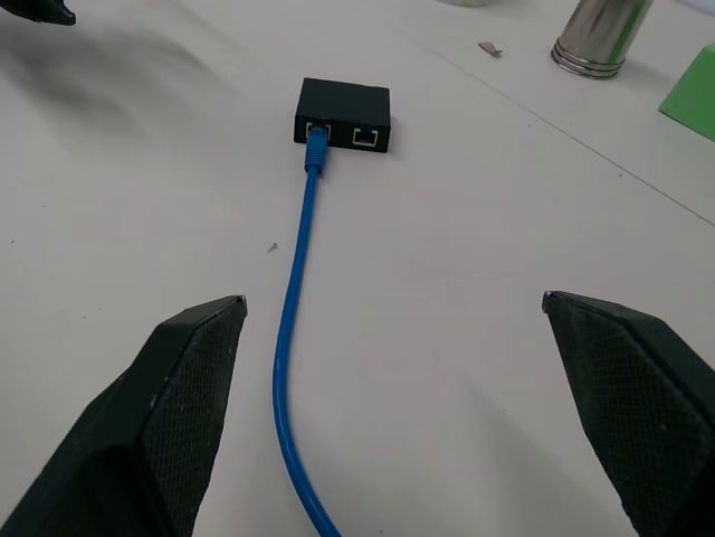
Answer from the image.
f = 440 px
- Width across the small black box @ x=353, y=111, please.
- roughly 5.2 cm
